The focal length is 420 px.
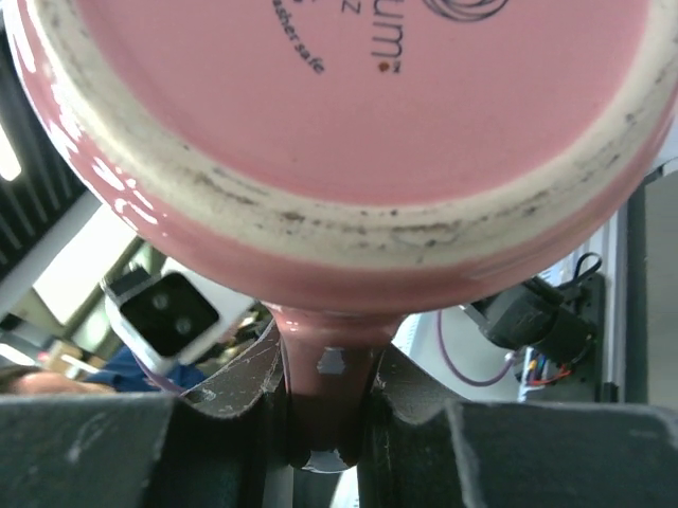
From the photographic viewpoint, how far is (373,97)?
63mm

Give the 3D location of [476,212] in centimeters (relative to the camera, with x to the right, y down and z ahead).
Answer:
(2.1, -0.7, 6.3)

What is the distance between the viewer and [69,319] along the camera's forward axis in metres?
2.884

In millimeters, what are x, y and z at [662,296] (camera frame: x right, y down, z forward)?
(351, 43, 444)

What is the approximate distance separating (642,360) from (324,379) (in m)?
0.480

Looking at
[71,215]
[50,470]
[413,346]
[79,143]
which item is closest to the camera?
[50,470]

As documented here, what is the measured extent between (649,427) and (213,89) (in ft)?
0.216

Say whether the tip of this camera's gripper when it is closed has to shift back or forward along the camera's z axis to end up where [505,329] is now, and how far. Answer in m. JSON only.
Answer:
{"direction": "forward", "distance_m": 0.306}

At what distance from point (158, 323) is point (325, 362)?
6.71 inches

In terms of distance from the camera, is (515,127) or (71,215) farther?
(71,215)

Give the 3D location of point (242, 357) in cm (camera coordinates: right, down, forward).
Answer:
(-2.2, 2.3, 9.6)

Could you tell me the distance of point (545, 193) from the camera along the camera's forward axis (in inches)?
2.47

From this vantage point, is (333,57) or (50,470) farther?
(333,57)

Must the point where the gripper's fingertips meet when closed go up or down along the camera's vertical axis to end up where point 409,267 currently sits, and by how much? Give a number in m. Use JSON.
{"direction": "up", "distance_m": 0.019}

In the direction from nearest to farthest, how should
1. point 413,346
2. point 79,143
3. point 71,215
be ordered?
point 79,143 → point 413,346 → point 71,215

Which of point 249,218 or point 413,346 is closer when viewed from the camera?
point 249,218

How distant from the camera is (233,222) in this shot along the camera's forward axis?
62 millimetres

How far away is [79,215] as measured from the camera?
2.894m

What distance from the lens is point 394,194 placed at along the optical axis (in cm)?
6.3

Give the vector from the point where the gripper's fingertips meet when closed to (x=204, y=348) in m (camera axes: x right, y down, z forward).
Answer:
(-0.071, 0.031, 0.081)

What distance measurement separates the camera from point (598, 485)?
0.030 metres

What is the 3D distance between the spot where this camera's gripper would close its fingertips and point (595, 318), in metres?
0.468

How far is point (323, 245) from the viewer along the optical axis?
62 millimetres

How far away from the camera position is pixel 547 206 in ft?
0.207

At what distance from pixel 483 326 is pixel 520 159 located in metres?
0.440

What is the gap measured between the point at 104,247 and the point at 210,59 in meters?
3.394

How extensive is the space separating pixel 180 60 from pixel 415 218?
4.2 centimetres
